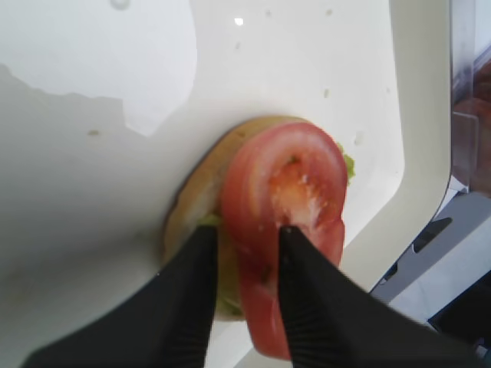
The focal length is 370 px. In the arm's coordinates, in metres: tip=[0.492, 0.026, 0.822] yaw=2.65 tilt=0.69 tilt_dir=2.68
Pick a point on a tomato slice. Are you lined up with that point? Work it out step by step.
Tomato slice: pixel (287, 176)
Spot straight below the gripper: (247, 251)
Offset right in the picture ≈ 0.020 m
Offset up in the picture ≈ 0.020 m
Picture right, in the arm's axes = (cos(yaw), sin(yaw)) = (cos(2.65), sin(2.65)) = (-0.882, 0.472)
Picture up, in the arm's axes = (-sin(yaw), cos(yaw)) = (-0.472, -0.882)
Move = offset right · picture right + offset up · picture up = 0.020 · (-0.882, 0.472) + 0.020 · (-0.472, -0.882) = (-0.027, -0.008) m
Goal = tip + move = (0.492, 0.026) + (-0.027, -0.008) = (0.465, 0.018) m
Distance to move = √((-0.027)² + (-0.008)²) = 0.028 m
Lined up (within 0.02 m)? 0.028 ≥ 0.02, so no
